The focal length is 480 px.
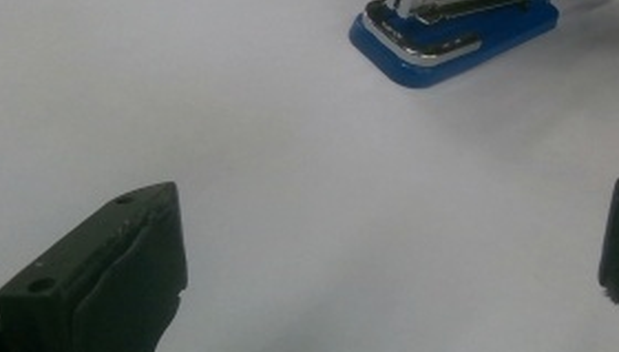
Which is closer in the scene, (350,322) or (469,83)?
(350,322)

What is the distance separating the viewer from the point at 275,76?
0.231m

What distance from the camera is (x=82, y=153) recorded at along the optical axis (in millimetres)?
190

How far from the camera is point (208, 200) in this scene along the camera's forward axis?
0.598 feet

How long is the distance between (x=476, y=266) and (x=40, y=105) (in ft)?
0.608

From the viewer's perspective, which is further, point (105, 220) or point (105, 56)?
point (105, 56)

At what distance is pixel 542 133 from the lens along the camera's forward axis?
227mm

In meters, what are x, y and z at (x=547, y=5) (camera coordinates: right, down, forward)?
(0.146, -0.105, 0.283)

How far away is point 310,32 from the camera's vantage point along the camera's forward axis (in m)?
0.257

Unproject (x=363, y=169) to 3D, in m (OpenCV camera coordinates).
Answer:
(0.023, -0.003, 0.200)

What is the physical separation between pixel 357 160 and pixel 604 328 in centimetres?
11.2

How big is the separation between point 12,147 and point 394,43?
16.9 cm

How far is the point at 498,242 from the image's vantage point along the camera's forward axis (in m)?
0.183

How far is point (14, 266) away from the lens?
0.159 metres

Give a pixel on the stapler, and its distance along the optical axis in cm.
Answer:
(463,12), 24.1 cm

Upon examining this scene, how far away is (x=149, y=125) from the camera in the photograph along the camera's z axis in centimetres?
20.3

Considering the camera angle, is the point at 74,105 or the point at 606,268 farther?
the point at 74,105

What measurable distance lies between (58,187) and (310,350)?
10.8cm
